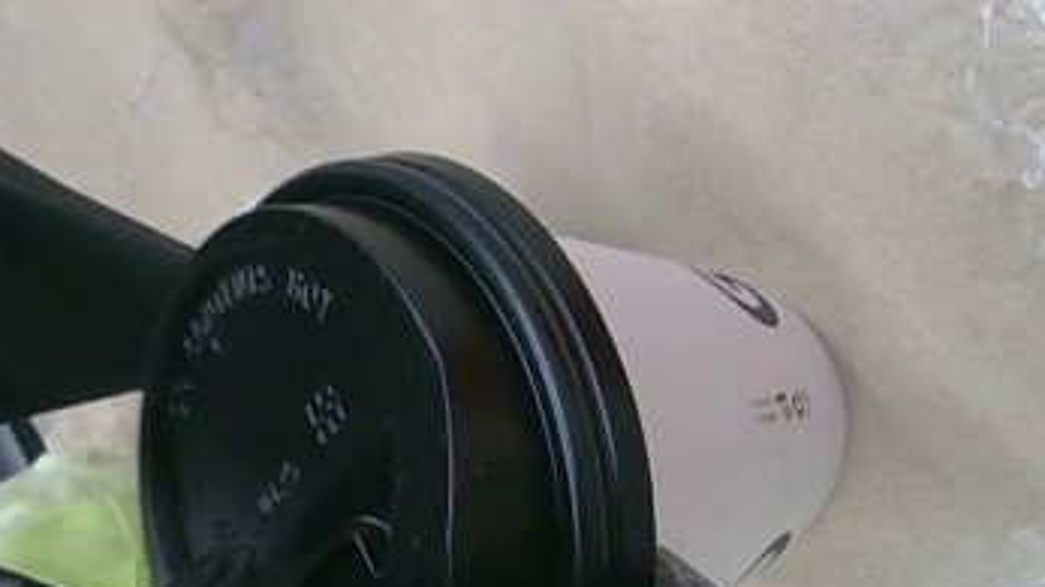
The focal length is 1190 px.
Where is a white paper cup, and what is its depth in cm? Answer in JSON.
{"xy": [742, 407], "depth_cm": 19.7}
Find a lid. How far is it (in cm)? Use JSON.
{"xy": [386, 395], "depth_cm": 13.0}
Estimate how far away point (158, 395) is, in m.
0.167
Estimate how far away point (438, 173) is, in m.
0.142
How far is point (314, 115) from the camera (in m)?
0.329
